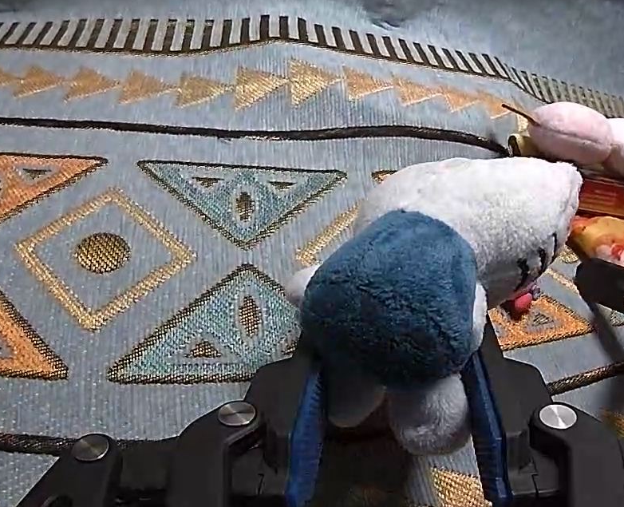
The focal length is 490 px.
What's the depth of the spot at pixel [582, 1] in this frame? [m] Approximately 0.30 meters
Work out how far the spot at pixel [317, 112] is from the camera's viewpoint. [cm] Approximately 22 centimeters
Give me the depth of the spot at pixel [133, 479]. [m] Approximately 0.07 meters
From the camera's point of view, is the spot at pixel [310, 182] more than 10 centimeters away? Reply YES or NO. YES
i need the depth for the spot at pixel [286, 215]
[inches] Approximately 7 inches
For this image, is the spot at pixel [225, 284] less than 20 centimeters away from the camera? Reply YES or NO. YES
